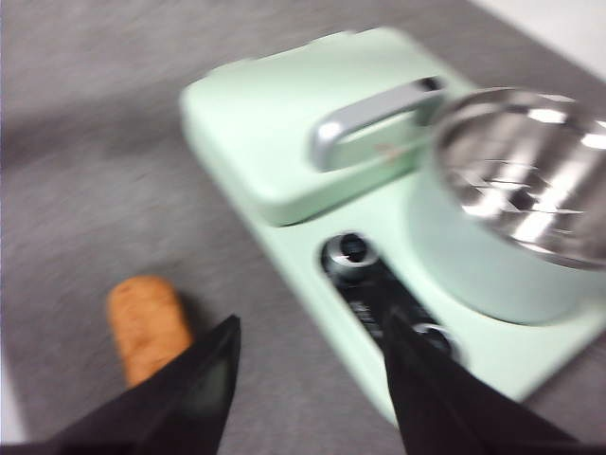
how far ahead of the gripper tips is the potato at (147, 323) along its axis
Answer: 14.5 centimetres
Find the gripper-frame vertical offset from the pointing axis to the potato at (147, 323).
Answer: 9.6 centimetres down
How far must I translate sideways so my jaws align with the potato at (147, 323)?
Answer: 11.2 centimetres left
